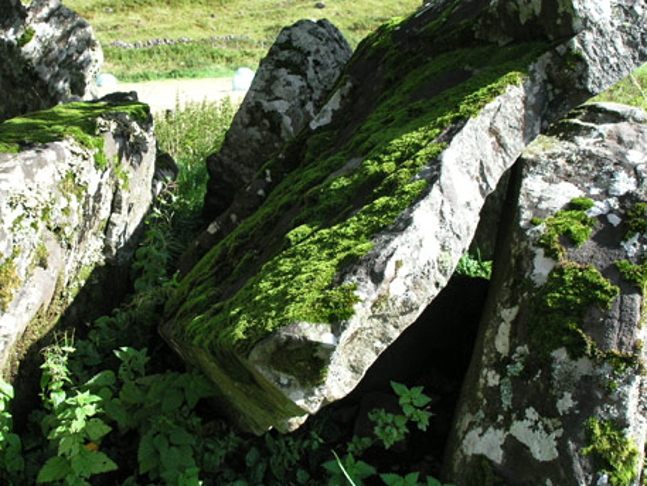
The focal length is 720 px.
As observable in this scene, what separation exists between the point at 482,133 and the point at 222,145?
313 cm

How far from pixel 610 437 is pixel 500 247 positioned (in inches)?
42.5

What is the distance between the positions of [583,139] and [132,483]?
9.32ft

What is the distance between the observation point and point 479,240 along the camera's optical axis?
4.66 metres

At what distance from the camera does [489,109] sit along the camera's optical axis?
3.35 meters

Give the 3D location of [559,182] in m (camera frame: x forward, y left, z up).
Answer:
(3.64, -1.15, 0.30)

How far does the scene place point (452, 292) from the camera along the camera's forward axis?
4095 mm

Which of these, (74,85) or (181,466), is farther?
(74,85)

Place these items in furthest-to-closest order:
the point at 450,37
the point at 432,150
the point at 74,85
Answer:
the point at 74,85 > the point at 450,37 > the point at 432,150

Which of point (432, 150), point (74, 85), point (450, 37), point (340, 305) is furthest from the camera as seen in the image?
point (74, 85)

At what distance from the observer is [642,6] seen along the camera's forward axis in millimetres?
3665

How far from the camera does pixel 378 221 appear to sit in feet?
9.83

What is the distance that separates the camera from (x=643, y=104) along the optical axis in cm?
711

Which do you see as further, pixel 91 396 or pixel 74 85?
pixel 74 85

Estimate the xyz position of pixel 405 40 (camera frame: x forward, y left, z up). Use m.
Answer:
(4.72, -0.53, 1.32)

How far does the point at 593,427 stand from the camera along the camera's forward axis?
3.03m

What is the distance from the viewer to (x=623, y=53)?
12.0 ft

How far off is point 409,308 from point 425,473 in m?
1.02

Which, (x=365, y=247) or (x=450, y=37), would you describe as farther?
(x=450, y=37)

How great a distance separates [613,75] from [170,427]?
2.74 meters

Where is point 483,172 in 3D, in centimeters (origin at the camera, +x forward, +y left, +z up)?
(330, -71, 32)

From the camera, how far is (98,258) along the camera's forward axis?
445 cm

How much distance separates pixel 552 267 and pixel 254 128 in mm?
3176
